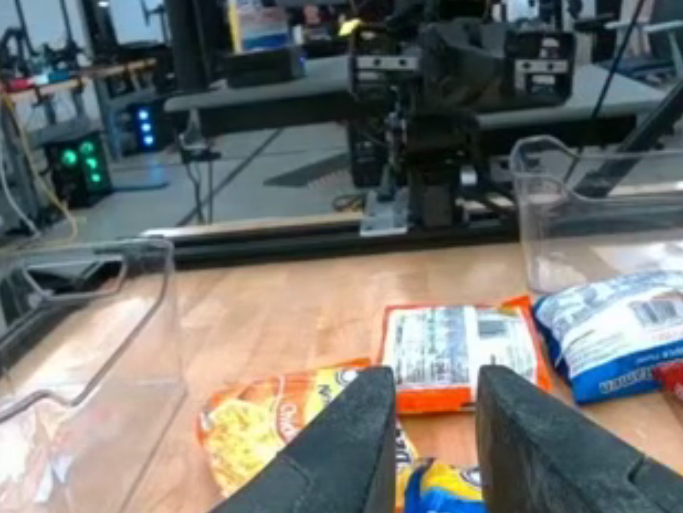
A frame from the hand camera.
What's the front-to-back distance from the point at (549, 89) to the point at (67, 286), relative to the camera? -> The depth of the point at (67, 286) minus the depth of the point at (549, 89) comes out to 14.0 centimeters.
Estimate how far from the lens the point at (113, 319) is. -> Seen from the camera, the point at (113, 319) lies at a depth of 67.6 centimeters.
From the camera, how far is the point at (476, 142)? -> The z-distance from the camera to the point at (476, 142) is 72.9 centimeters.
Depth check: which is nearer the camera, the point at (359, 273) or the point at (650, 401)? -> Checking the point at (359, 273) against the point at (650, 401), the one with less depth is the point at (650, 401).
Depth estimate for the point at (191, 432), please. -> The point at (191, 432) has a depth from the camera of 46.3 centimeters.
